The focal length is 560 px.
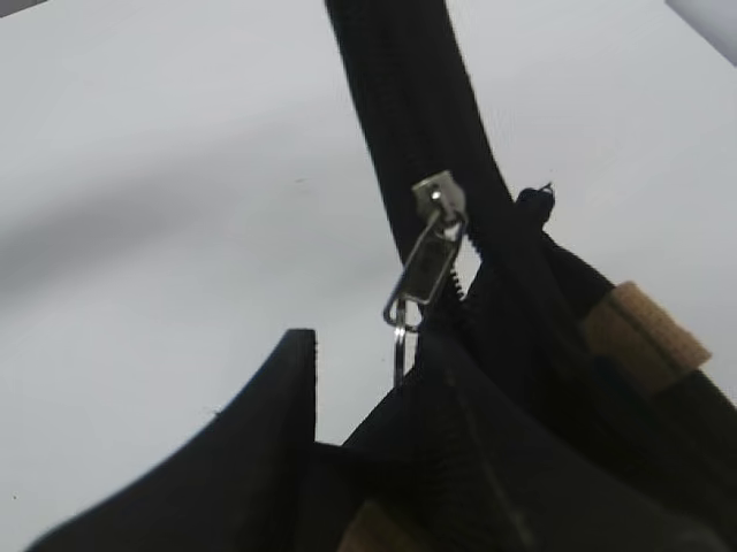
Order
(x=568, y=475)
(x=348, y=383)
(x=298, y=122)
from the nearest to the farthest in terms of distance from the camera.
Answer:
(x=568, y=475)
(x=348, y=383)
(x=298, y=122)

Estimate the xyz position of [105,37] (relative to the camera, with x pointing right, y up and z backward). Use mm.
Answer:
(-209, 172, -449)

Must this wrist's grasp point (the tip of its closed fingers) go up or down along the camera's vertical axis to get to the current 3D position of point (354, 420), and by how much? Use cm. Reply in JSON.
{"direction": "down", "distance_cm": 6.5}

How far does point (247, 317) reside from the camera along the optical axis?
34.0cm

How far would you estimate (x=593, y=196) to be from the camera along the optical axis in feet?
1.184

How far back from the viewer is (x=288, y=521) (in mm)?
88

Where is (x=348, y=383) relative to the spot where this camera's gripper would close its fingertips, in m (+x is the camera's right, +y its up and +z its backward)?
(-0.012, -0.047, -0.198)

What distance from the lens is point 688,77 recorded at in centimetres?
39.6

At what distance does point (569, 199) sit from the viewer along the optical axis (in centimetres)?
36.1

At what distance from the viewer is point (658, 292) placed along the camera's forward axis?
0.331 meters

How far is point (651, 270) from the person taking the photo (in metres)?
0.337

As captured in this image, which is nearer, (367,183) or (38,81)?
(367,183)

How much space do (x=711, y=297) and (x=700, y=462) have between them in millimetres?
233

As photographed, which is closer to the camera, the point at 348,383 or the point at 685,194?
the point at 348,383

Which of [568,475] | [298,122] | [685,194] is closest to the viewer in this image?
[568,475]

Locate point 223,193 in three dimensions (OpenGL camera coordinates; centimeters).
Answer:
(-9.9, 4.1, -38.0)

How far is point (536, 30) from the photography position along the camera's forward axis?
423mm

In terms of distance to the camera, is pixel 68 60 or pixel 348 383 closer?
pixel 348 383

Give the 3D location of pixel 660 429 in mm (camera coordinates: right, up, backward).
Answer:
(67, -40, -131)

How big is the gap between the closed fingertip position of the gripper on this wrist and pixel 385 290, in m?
0.221

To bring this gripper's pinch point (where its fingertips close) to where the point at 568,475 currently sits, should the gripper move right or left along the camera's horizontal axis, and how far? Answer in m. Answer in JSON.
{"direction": "right", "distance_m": 0.025}

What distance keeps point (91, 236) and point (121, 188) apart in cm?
3.9

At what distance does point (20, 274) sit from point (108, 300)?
0.213 ft

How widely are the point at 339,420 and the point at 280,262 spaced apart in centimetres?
10.4

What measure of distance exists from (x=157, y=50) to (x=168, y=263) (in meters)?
0.186

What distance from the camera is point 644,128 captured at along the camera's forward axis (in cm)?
38.0
